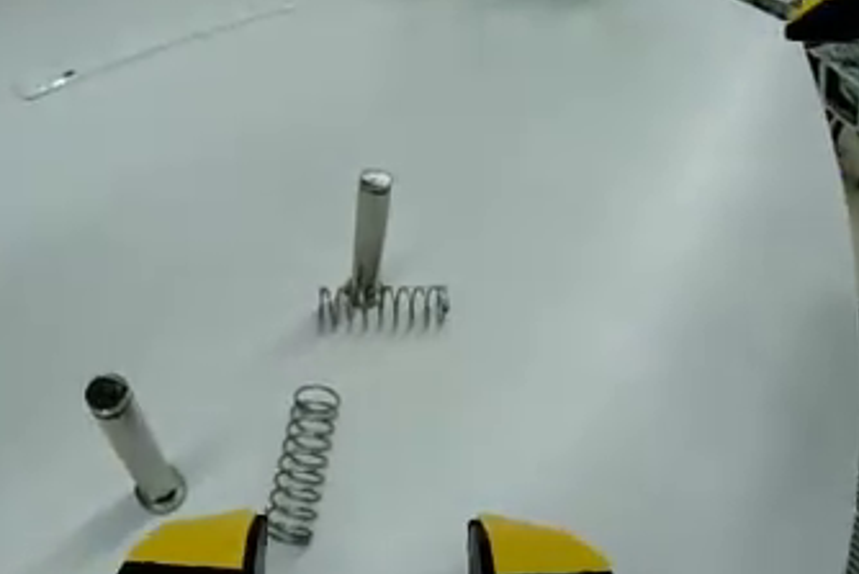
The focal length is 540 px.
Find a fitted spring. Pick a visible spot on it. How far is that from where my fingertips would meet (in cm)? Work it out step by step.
Where the fingertips would meet: at (394, 526), depth ≈ 11.6 cm
Fitted spring: at (399, 310), depth ≈ 22.3 cm
Forward = object depth - fingertip depth = 22.3 - 11.6 = 10.7 cm
Right of the fingertips ≈ 0.5 cm
Down from the fingertips ≈ -4.3 cm
Total distance = sqrt(forward^2 + right^2 + down^2) = sqrt(10.7^2 + 0.5^2 + (-4.3)^2) = 11.5 cm
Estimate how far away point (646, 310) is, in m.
0.237
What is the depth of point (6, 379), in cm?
17.6
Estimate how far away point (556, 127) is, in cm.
36.4
